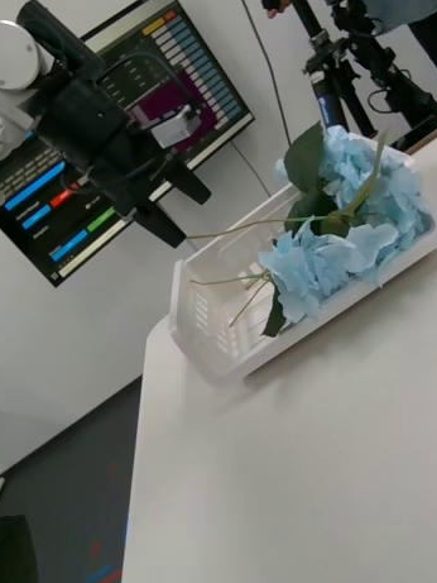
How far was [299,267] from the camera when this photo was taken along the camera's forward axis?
0.56 m

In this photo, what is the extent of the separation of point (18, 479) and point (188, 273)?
8.517 ft

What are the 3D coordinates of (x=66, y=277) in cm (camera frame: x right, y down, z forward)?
(-58.1, -5.4, 192.6)

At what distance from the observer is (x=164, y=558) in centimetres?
51.8

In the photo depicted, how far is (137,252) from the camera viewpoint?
244.9 centimetres

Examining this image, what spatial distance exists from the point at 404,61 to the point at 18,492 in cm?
295.3

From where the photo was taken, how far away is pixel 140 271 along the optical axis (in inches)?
98.27

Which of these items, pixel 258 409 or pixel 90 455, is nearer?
pixel 258 409

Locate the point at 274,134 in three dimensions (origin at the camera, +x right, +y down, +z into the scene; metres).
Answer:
(0.260, -0.725, 2.276)

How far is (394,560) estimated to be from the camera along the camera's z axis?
0.36m

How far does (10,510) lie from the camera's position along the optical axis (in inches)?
105.30

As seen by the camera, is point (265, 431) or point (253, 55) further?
point (253, 55)

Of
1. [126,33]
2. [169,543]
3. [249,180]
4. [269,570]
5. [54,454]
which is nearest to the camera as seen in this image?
[269,570]

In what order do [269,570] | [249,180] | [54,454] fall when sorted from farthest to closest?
[54,454] → [249,180] → [269,570]

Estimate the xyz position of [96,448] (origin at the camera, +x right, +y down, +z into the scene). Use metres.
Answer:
(-0.615, 0.793, 2.550)

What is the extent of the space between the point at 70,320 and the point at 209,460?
6.998 feet

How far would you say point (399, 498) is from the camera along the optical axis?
1.287 ft

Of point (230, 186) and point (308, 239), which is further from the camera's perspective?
point (230, 186)

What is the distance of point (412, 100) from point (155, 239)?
1.61 metres

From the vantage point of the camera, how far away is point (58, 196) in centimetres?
188.8

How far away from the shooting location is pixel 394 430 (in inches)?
17.52

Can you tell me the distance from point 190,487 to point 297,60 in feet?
6.71

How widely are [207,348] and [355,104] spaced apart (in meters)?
0.74
